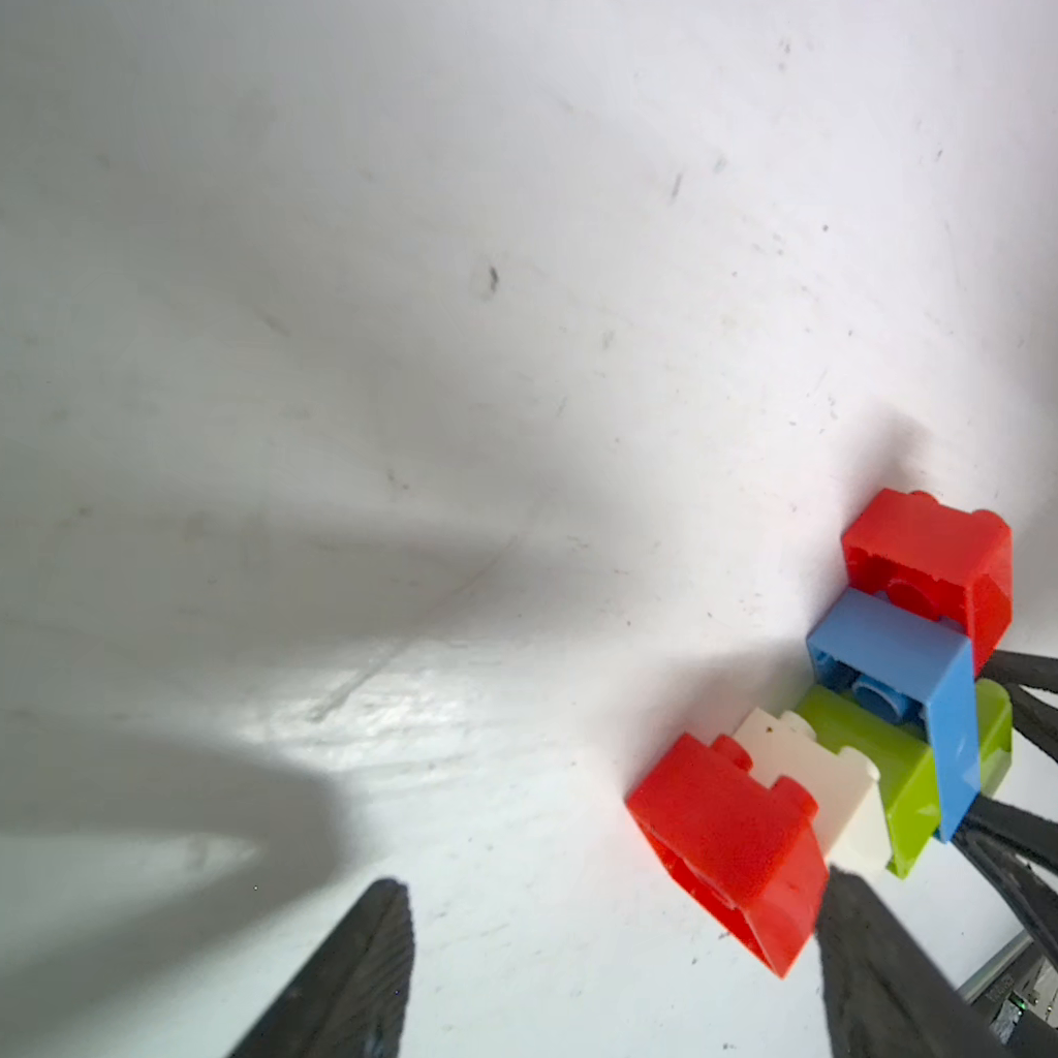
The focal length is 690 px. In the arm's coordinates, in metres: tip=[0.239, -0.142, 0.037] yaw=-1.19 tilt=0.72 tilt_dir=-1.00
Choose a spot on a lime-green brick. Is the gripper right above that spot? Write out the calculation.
Lime-green brick: pixel (843, 722)
Spot straight below the gripper: (507, 789)
Gap right in the image ≈ 0.083 m
Gap up in the image ≈ -0.018 m (measured in the arm's xy plane; from this camera angle, the point appears above the landing spot)
Image right, in the arm's axes = (cos(yaw), sin(yaw)) = (cos(-1.19), sin(-1.19)) = (0.372, -0.928)
Image up, in the arm's axes = (-sin(yaw), cos(yaw)) = (0.928, 0.372)
Move = gap right * image right + gap up * image up = 0.083 * (0.372, -0.928) + (-0.018) * (0.928, 0.372) = (0.014, -0.084) m
New position = tip + move = (0.239, -0.142) + (0.014, -0.084) = (0.253, -0.226) m
Distance to move = sqrt(0.014^2 + (-0.084)^2) = 0.085 m
Lined up (within 0.02 m)? 0.085 >= 0.02, so no
